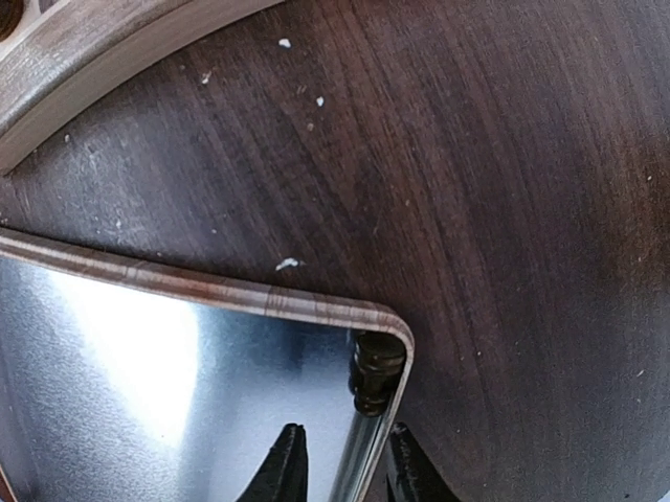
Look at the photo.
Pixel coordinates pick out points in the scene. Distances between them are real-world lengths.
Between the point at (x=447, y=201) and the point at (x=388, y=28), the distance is 0.058 m.
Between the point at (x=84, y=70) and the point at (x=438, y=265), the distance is 0.119 m.
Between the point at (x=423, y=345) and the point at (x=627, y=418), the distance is 0.161 m.
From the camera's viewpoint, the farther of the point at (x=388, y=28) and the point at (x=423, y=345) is the point at (x=423, y=345).
